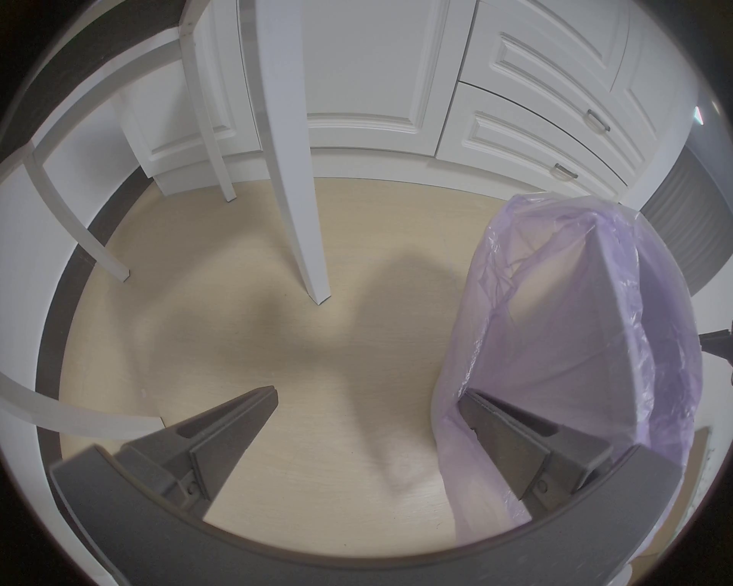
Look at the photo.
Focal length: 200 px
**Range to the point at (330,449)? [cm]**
19.9

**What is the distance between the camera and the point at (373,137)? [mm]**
356

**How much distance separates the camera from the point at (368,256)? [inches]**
13.4

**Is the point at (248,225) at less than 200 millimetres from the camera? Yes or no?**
No

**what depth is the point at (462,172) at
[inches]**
16.8

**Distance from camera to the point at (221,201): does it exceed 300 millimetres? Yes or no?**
Yes

